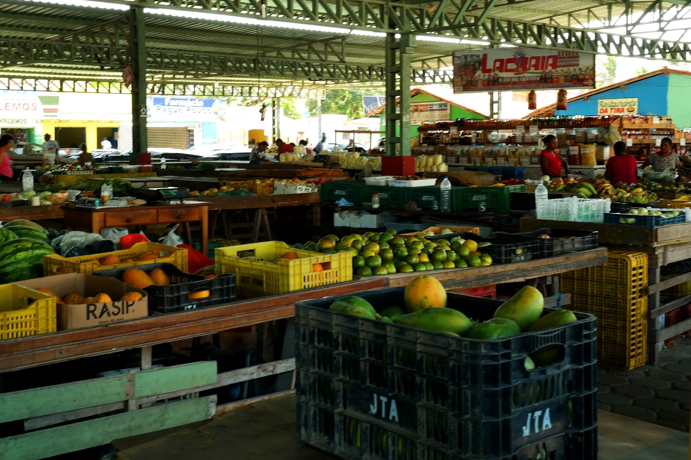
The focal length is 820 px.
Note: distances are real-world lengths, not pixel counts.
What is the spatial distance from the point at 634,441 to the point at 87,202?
6.92 metres

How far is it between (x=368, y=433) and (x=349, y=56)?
86.0 feet

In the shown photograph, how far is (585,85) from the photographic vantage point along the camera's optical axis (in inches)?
713

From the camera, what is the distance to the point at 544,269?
5.39 metres

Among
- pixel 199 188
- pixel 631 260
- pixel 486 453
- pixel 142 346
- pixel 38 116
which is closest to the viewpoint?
pixel 486 453

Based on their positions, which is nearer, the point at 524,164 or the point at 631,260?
the point at 631,260

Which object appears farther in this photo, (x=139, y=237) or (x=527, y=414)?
(x=139, y=237)

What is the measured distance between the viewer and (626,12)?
20.1m

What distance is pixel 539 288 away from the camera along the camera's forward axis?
592 centimetres

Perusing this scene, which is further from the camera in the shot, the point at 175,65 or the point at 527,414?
the point at 175,65

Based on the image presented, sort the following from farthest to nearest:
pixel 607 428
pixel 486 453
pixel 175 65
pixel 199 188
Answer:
pixel 175 65 > pixel 199 188 > pixel 607 428 > pixel 486 453

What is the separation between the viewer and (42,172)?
13.3 m

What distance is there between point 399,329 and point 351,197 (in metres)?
7.81

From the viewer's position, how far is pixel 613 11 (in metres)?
22.1

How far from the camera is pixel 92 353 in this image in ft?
11.1

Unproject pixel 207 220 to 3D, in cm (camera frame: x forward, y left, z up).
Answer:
(1024, 172, 12)

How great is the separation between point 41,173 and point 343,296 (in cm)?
1196

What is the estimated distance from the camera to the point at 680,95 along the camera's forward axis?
29150mm

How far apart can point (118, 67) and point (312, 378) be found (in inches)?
865

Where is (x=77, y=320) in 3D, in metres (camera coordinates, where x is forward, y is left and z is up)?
(3.38, 1.11, -0.38)

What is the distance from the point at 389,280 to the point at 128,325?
5.11 feet

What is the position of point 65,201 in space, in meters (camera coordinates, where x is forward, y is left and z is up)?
(8.58, 2.97, 0.30)

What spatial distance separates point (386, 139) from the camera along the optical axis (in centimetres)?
1619
